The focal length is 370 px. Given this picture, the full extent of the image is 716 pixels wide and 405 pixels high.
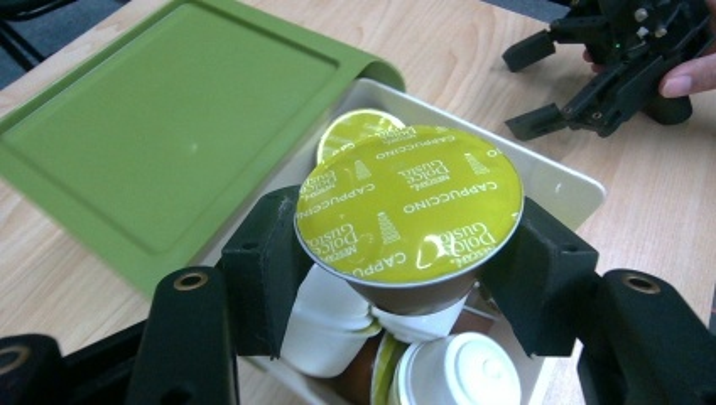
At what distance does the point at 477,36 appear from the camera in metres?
0.37

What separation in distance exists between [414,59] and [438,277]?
0.33 metres

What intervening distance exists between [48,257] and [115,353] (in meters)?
0.28

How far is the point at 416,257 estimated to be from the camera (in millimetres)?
74

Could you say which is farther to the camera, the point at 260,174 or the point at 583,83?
the point at 583,83

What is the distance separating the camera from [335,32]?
0.38m

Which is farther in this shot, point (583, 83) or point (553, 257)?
point (583, 83)

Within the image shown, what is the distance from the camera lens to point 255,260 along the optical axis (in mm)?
70

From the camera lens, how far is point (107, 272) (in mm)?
261

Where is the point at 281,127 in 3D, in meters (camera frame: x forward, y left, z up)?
(0.157, 0.033, 0.032)

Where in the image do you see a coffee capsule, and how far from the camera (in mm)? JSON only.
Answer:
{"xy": [411, 203], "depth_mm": 81}

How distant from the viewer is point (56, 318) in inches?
9.68

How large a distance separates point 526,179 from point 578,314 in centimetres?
11.2

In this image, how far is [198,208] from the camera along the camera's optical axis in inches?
5.47

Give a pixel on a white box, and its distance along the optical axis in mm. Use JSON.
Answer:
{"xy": [563, 181], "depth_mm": 163}

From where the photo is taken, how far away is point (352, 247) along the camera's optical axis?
7.9 centimetres

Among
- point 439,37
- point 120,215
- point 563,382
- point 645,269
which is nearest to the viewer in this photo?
point 120,215

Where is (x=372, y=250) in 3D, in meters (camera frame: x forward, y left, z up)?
(0.077, -0.003, -0.010)

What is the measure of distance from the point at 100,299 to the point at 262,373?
5.03 inches
